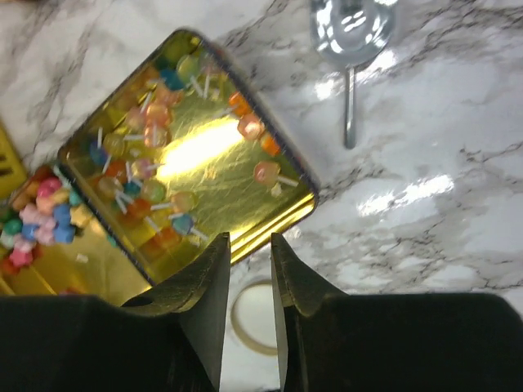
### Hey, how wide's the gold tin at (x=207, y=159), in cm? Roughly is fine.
18 cm

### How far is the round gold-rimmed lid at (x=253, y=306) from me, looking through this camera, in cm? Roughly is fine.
34 cm

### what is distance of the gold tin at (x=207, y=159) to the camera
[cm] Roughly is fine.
31 cm

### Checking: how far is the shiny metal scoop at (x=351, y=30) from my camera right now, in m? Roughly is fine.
0.26 m

